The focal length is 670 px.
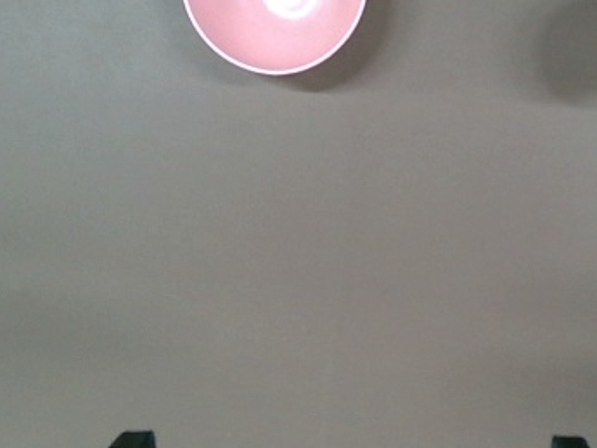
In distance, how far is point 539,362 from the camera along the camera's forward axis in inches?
21.24

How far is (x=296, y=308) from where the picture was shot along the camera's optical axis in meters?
0.57

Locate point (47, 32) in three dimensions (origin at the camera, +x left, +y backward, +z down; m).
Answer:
(0.201, -0.575, -0.157)

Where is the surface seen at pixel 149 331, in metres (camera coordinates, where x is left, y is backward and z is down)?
(0.124, -0.599, 0.091)

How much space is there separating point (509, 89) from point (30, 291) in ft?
1.44

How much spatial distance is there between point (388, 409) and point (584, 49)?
0.34m

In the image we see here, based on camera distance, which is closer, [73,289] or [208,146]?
[208,146]

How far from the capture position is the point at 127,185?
582mm

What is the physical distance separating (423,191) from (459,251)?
0.06 m

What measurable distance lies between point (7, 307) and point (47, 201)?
0.10 meters

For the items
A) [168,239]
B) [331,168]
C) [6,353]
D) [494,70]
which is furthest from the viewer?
[6,353]

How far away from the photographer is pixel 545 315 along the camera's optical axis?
0.53 metres

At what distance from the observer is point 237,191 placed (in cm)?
56.5

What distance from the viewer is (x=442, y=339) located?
1.812 feet

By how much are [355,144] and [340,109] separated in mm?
30

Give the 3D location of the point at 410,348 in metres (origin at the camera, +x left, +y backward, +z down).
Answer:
(-0.095, -0.558, 0.105)

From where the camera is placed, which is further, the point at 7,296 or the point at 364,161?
the point at 7,296

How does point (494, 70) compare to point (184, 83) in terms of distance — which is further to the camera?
point (184, 83)

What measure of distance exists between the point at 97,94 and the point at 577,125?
0.39 meters

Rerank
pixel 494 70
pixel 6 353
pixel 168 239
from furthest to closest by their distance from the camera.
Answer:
pixel 6 353
pixel 168 239
pixel 494 70

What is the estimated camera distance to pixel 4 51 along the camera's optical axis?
584 mm

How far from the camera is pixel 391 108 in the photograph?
1.741 ft

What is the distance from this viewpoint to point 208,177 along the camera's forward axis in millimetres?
568
